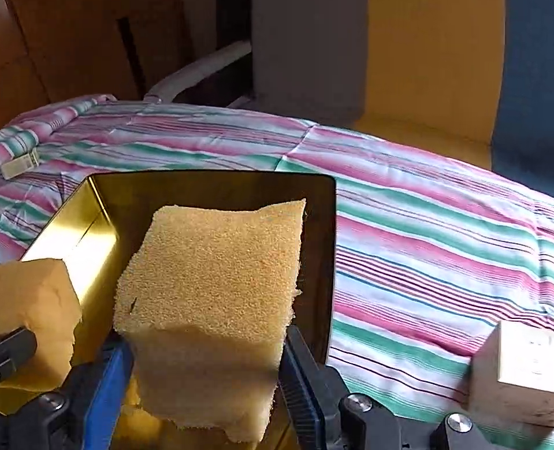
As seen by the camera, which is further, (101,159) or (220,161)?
(101,159)

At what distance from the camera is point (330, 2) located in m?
0.846

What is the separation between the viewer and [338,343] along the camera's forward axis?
0.256 metres

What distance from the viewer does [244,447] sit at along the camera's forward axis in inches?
7.74

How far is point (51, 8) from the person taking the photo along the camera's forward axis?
31.75 inches

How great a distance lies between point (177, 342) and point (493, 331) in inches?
8.86

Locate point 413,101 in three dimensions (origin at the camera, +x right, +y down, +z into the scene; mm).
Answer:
(381, -328, 872)

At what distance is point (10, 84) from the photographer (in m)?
0.774

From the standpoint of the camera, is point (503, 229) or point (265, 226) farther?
point (503, 229)

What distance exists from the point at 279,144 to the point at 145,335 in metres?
0.402

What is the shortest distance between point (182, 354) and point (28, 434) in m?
0.054

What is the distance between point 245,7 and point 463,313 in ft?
3.709

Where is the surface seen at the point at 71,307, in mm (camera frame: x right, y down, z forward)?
(-128, 52, 193)

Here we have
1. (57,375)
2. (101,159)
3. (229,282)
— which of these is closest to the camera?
(229,282)

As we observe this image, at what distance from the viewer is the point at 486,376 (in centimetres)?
19.9

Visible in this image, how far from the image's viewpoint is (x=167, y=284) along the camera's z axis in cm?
10.6

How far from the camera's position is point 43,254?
0.290 metres
